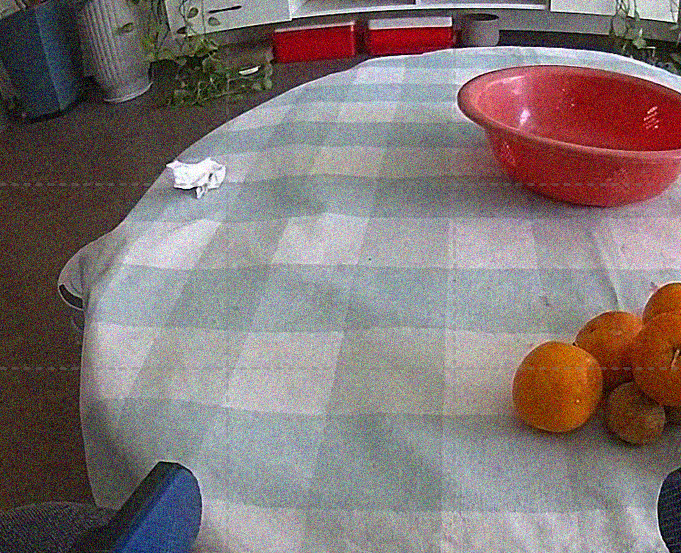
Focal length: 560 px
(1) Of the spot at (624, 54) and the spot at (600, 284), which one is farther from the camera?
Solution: the spot at (624, 54)
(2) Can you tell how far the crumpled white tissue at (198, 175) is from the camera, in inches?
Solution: 17.8 inches
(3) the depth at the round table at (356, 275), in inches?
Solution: 13.7 inches
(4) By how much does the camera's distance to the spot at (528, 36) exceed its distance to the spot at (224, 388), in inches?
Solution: 75.3 inches
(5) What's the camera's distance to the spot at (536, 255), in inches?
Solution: 13.5 inches
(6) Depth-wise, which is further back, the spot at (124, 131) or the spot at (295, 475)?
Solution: the spot at (124, 131)
